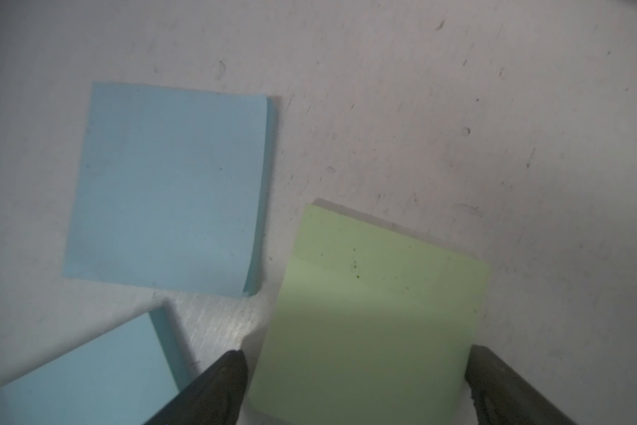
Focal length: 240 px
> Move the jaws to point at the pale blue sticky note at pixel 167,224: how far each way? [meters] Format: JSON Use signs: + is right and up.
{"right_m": -0.074, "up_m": 0.042}
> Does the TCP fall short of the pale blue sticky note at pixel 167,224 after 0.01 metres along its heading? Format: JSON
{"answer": true}
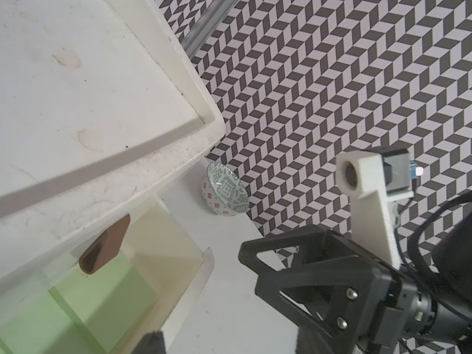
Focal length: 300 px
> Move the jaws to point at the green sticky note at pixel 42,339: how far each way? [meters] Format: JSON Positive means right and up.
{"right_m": -0.128, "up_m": -0.116}
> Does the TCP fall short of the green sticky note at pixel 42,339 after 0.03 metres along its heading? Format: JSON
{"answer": true}
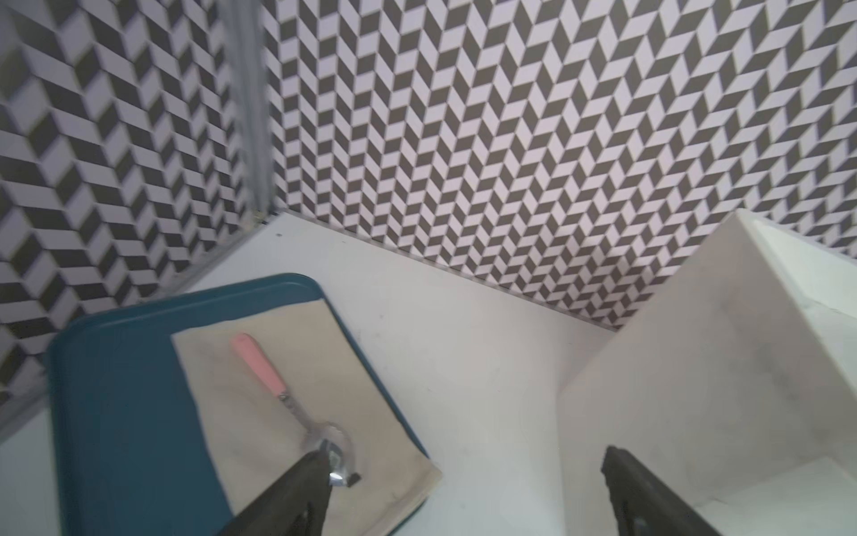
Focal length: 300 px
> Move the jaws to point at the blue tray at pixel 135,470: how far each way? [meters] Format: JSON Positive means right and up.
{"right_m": -0.256, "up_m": -0.140}
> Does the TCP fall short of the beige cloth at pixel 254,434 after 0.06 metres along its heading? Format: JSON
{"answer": true}
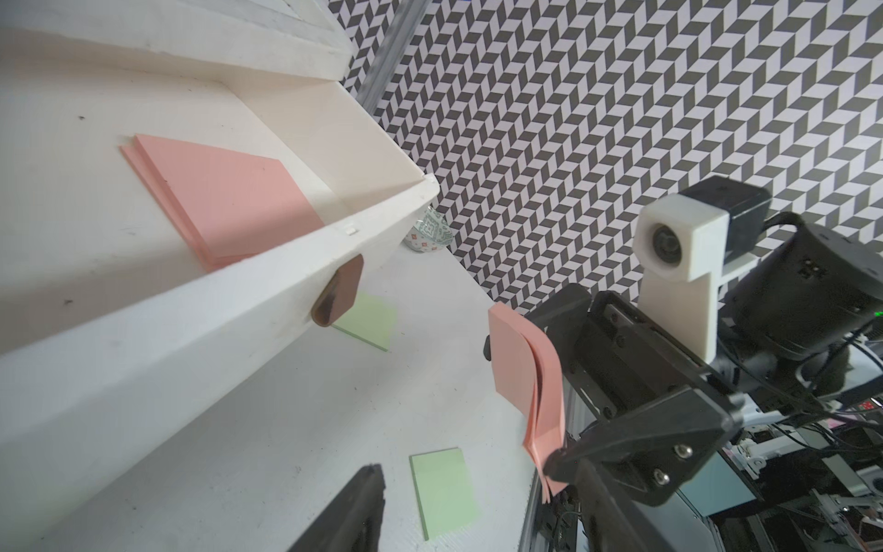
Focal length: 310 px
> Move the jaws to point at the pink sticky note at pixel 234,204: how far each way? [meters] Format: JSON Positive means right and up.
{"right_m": -0.131, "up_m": 0.054}
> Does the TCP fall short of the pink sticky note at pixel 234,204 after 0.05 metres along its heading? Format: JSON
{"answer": true}
